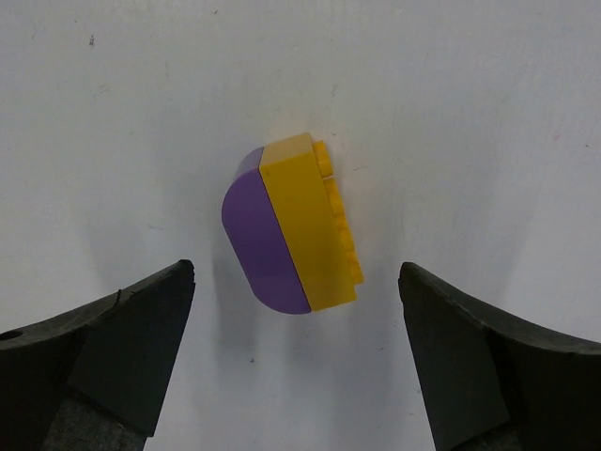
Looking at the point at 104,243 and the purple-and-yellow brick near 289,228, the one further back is the point at 104,243.
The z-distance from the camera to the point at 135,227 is 16.6 cm.
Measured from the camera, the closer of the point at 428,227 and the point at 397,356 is the point at 428,227.
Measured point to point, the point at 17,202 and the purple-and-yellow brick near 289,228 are 12.3 cm apart.
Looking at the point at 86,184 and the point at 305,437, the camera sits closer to the point at 86,184.
